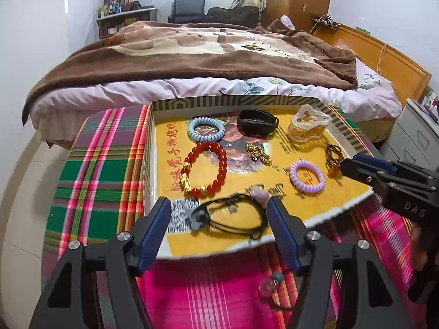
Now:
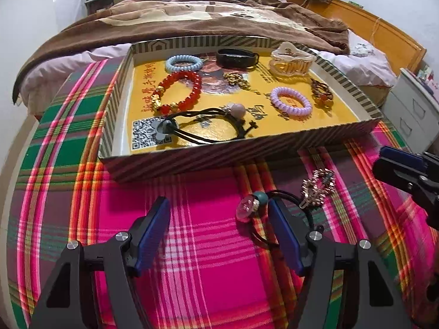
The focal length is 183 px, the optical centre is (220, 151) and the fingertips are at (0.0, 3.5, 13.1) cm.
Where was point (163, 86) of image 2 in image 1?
[189, 162]
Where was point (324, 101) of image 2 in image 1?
[336, 171]
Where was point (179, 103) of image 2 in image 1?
[208, 187]
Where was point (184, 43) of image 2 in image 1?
[205, 102]
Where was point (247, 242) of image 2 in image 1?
[267, 316]
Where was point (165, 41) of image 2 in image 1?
[186, 100]
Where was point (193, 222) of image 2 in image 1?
[223, 298]
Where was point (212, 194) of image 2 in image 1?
[240, 275]
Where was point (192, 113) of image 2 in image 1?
[222, 200]
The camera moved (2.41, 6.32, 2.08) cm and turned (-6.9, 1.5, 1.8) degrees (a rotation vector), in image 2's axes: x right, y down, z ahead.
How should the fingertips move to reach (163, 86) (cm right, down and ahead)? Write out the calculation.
Match in image 1: (189, 162)
Lens distortion: too large to triangulate
Depth ~ 19.6 cm
Right of the camera ~ -6.6 cm
Down from the camera ~ -7.5 cm
Offset = (right, down, depth) - fingertips = (-6.6, -7.5, 19.6) - (0.0, 3.5, 13.1) = (-6.6, -11.0, 6.5) cm
Between the fingers? no
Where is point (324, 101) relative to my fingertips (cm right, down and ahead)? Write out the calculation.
Match in image 1: (336, 171)
Lens distortion: too large to triangulate
Depth ~ 20.7 cm
Right of the camera ~ 13.8 cm
Down from the camera ~ -6.7 cm
Offset = (right, down, depth) - fingertips = (13.8, -6.7, 20.7) - (0.0, 3.5, 13.1) = (13.8, -10.2, 7.6) cm
Between the fingers? no
